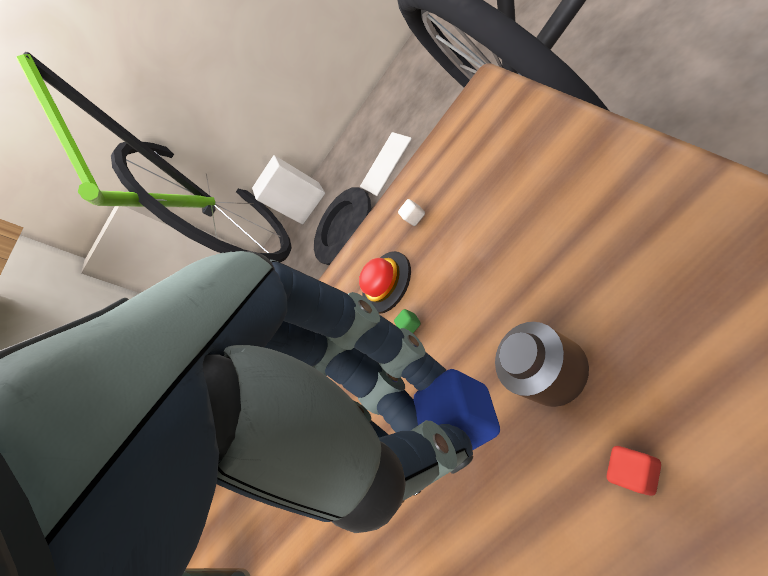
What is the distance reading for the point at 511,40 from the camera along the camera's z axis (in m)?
0.849

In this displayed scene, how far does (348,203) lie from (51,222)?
60.00 inches

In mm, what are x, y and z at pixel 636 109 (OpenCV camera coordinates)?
(702, -497, 1300)

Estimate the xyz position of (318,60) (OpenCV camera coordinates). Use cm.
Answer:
(-33.3, -115.6, 237.4)

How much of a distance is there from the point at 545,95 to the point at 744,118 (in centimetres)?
98.3

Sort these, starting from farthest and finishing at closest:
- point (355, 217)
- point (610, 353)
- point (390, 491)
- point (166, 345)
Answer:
point (355, 217) > point (610, 353) > point (390, 491) > point (166, 345)

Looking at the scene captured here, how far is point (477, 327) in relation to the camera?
0.377 metres

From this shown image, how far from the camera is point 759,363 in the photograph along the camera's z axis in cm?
23.7

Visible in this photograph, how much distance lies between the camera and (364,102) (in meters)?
2.573

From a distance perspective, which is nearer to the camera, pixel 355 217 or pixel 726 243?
pixel 726 243

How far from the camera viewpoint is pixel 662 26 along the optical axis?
52.62 inches

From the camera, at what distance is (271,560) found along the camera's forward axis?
459mm

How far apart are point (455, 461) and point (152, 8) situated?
8.187 feet

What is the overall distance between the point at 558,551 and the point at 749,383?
0.458 ft

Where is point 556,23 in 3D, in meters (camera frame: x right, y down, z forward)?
(0.399, -0.611, 1.080)

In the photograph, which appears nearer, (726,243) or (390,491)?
(390,491)

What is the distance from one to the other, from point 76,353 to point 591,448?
0.287 metres

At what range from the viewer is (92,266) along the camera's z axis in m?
2.421

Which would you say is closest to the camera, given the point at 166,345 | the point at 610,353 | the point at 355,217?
the point at 166,345

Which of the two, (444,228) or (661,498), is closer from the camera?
(661,498)

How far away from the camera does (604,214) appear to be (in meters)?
0.331

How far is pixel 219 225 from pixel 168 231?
0.308 m

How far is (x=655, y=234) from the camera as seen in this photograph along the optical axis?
0.300 metres
